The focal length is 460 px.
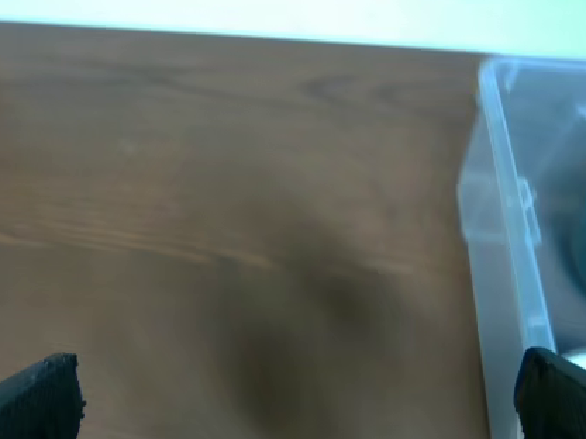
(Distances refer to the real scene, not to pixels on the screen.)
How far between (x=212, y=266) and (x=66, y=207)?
0.160 m

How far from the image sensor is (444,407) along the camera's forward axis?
0.340m

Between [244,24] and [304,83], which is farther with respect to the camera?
[244,24]

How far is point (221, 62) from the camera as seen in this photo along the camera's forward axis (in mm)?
577

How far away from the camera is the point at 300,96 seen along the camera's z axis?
0.541 metres

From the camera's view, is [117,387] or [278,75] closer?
[117,387]

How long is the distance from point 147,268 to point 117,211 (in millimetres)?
74

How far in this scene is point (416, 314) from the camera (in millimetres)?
383

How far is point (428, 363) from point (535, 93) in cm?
24.3

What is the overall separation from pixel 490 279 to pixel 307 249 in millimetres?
157

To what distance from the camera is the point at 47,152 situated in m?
0.480

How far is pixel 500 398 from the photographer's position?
0.328m

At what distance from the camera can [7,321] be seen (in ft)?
1.212

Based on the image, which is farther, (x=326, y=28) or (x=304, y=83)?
(x=326, y=28)

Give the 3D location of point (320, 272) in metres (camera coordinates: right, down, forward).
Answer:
(0.024, 0.046, 0.404)

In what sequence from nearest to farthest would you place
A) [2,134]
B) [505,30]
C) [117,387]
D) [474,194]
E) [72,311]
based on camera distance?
[117,387] < [72,311] < [474,194] < [2,134] < [505,30]

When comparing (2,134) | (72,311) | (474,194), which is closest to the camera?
(72,311)

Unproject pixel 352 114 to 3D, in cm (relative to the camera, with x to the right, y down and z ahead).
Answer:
(6.8, -12.1, 52.4)

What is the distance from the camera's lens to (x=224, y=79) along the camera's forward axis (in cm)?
55.8

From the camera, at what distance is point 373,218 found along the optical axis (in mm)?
438

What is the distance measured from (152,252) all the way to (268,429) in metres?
0.183

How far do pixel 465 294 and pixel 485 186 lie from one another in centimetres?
9.7

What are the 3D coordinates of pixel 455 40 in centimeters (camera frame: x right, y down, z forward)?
(21.6, -23.9, 60.3)
